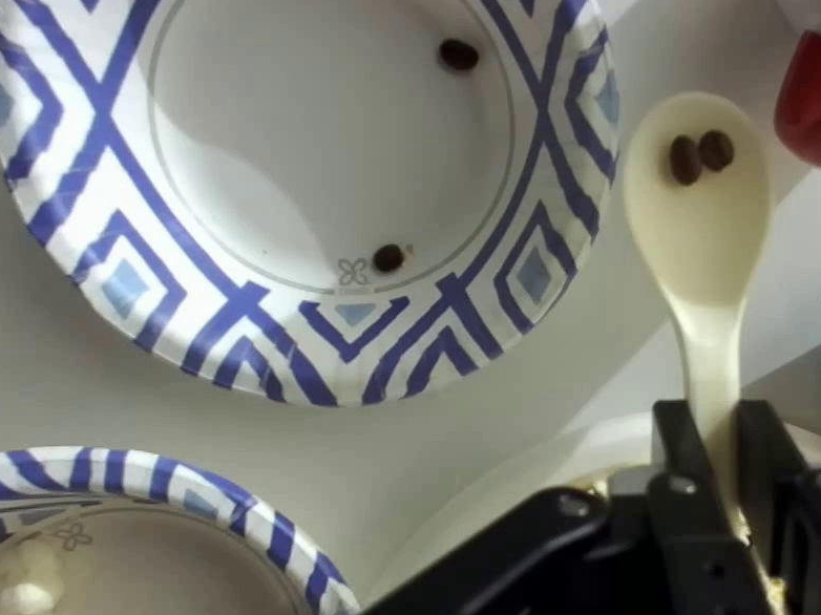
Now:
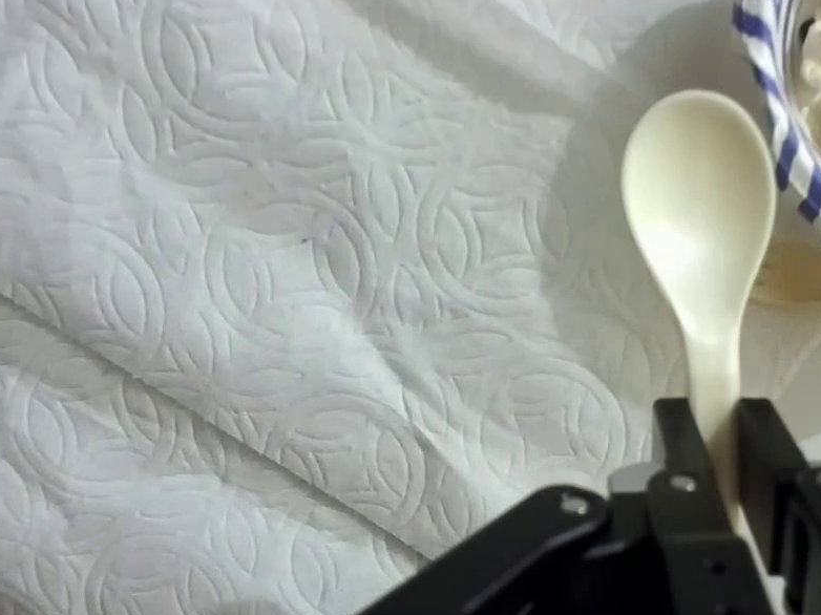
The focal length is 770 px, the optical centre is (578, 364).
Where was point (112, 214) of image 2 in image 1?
out of view
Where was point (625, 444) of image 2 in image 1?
out of view
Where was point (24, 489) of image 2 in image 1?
out of view
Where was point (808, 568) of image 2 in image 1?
on the gripper
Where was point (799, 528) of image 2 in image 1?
on the gripper
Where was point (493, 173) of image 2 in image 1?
out of view
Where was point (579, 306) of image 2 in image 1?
out of view
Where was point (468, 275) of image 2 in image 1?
out of view
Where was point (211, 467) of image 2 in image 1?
out of view
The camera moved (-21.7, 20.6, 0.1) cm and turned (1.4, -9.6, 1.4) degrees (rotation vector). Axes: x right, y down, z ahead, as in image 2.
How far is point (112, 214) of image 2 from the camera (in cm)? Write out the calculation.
In image 1: out of view, so can't triangulate
Depth ≈ 26.6 cm
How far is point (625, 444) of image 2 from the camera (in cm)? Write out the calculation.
In image 1: out of view, so can't triangulate
Depth ≈ 28.2 cm
